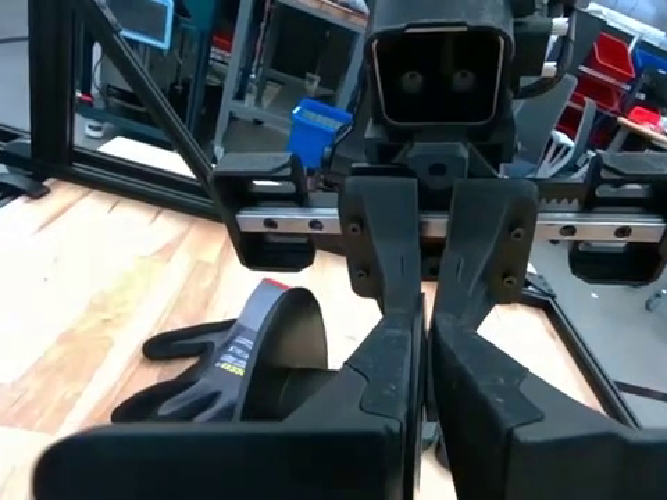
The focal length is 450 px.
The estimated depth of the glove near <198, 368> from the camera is 38.7 cm.
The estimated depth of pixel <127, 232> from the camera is 54.8 cm.
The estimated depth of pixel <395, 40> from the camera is 15.3 cm.
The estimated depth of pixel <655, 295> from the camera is 279.3 cm.
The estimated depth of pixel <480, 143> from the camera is 17.6 cm.
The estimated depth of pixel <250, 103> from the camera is 271.4 cm.
